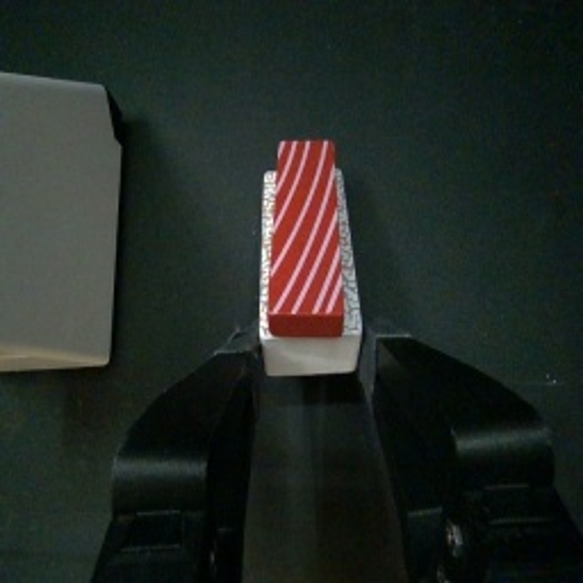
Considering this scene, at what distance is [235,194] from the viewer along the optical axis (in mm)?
180

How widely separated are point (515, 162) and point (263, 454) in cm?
15.1

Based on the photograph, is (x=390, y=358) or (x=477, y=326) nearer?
(x=390, y=358)

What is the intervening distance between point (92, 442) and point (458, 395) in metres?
0.164

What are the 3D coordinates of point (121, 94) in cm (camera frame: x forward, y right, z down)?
(19.9, -9.6, -8.2)

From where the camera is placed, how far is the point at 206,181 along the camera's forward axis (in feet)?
0.601

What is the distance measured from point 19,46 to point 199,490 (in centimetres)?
24.7

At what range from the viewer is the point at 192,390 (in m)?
0.091

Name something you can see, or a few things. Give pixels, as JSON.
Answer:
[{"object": "salmon sushi", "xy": [310, 233]}, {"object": "pale block", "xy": [51, 217]}]

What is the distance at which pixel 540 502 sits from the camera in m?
0.069

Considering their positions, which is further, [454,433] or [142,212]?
[142,212]

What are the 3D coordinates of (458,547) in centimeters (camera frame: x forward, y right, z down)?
(7.4, 3.5, 4.0)

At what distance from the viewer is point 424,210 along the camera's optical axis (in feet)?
0.540

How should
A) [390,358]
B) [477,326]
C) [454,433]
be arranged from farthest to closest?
[477,326] > [390,358] > [454,433]

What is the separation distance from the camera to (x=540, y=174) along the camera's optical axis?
0.522 ft

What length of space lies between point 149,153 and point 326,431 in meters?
0.141

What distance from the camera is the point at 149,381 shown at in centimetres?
17.0

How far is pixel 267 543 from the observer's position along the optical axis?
0.152m
